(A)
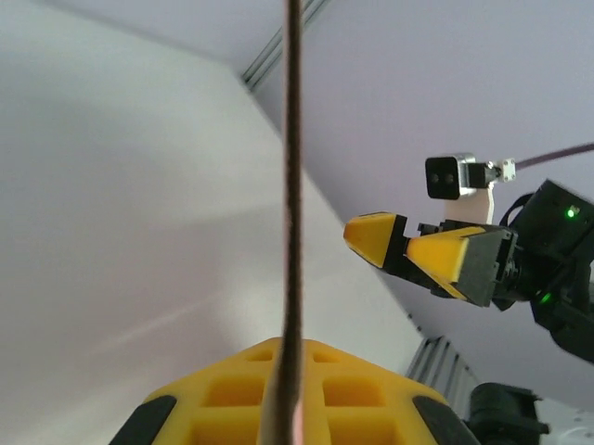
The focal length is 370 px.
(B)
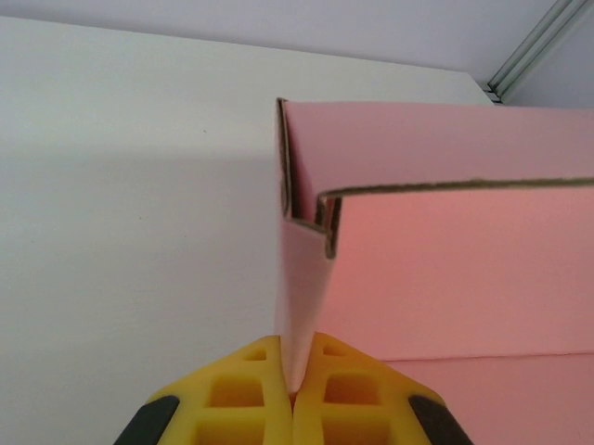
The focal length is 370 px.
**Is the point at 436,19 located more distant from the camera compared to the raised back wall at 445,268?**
yes

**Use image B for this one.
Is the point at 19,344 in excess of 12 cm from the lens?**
yes

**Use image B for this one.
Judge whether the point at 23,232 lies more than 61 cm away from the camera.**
no

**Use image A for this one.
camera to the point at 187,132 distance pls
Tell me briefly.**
54.5 cm from the camera.

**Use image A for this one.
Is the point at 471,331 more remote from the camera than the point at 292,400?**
yes

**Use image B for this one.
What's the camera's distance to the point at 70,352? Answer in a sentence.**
It's roughly 23.3 cm from the lens.

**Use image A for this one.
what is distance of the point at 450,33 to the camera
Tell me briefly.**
About 66.0 cm from the camera.

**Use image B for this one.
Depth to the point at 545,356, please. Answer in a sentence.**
Its depth is about 17.5 cm.

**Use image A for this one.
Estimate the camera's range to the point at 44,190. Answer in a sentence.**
The depth is 32.9 cm.

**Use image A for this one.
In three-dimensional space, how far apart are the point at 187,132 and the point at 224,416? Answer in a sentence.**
I'd say 53.5 cm.

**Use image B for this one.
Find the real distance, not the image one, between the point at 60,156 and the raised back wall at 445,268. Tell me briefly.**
31.8 cm

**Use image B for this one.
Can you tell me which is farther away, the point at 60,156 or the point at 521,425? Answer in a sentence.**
The point at 60,156 is deeper.

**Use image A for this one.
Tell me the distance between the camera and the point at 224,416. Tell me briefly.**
Close to 5.9 cm.

